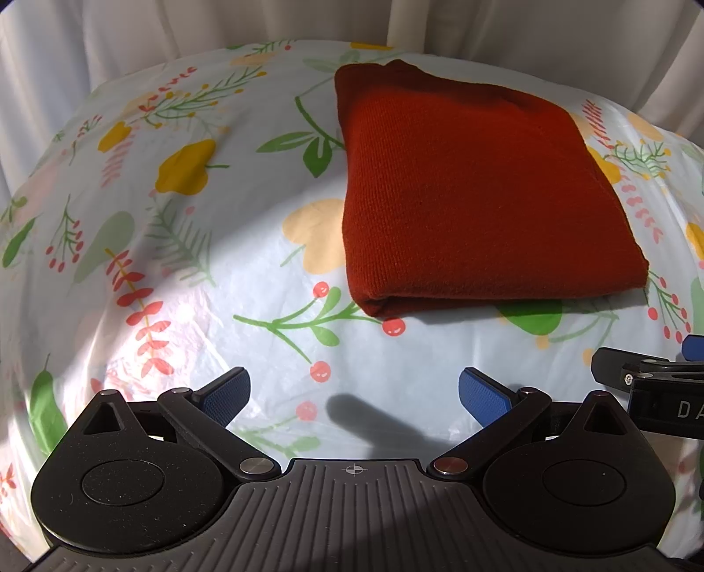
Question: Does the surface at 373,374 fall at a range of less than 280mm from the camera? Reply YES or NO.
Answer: YES.

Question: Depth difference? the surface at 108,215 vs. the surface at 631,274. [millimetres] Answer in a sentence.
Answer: Compared with the surface at 631,274, the surface at 108,215 is farther from the lens by 97mm.

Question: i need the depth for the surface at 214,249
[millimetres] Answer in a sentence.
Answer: The scene depth at the surface at 214,249 is 248mm.

